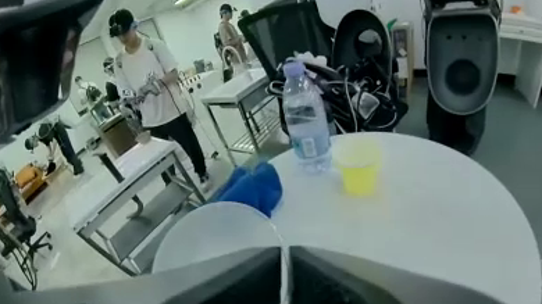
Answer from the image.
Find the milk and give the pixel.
The camera can't see the milk from here.
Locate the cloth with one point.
(252, 188)
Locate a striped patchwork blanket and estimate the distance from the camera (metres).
I can't find the striped patchwork blanket in this picture.
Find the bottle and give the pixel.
(307, 117)
